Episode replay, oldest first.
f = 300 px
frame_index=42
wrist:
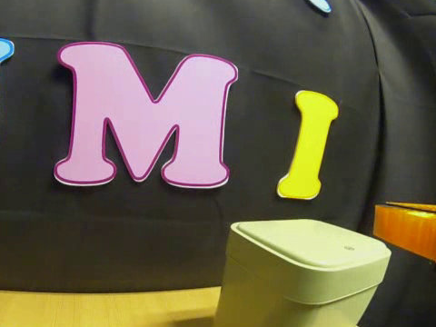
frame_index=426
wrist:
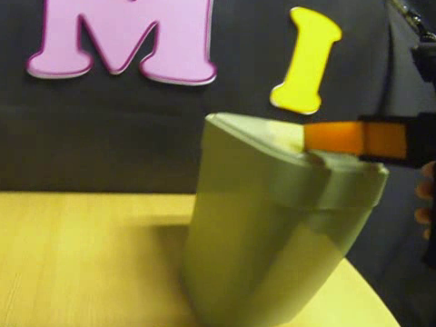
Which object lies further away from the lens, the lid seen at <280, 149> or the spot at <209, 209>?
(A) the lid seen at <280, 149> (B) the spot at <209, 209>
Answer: B
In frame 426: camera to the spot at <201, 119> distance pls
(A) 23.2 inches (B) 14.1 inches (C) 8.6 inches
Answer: A
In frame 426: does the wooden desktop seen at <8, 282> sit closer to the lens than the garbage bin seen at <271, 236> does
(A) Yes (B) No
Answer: B
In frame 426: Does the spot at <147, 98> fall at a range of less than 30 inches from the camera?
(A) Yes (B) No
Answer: A
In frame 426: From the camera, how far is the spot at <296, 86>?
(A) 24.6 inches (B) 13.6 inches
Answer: A
